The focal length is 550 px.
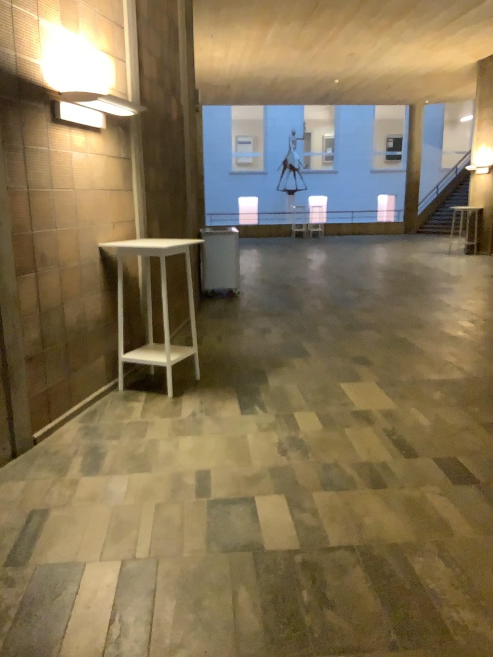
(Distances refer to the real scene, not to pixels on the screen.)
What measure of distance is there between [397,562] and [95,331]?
272 centimetres

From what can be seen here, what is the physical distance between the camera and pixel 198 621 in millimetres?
2018

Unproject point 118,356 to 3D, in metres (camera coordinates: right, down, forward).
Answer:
(-1.01, 0.28, 4.40)

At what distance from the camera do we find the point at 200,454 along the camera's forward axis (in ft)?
10.9

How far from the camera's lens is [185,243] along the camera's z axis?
4352 millimetres

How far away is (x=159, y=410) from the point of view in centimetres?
398

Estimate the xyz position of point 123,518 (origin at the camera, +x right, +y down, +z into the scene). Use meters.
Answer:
(-0.58, 0.94, 2.65)

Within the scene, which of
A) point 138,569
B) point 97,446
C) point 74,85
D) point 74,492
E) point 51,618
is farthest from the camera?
point 74,85

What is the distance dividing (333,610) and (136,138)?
3.89m

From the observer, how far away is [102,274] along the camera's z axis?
13.9 ft

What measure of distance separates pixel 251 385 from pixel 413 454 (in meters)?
1.56

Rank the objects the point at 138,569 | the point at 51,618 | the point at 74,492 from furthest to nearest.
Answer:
the point at 74,492 > the point at 138,569 > the point at 51,618

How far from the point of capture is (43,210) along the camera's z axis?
3414mm

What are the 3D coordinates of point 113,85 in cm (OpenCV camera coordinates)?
(-102, -182, 427)

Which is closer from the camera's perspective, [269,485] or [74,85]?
[269,485]

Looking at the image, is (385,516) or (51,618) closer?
(51,618)

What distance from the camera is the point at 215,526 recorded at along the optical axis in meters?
2.58

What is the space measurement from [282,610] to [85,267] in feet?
8.96

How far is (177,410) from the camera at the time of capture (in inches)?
157

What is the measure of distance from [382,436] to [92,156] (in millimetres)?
2794

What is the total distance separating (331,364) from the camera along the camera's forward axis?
4934mm

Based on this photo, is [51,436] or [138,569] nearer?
[138,569]

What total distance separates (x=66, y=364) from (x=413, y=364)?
2.92 meters
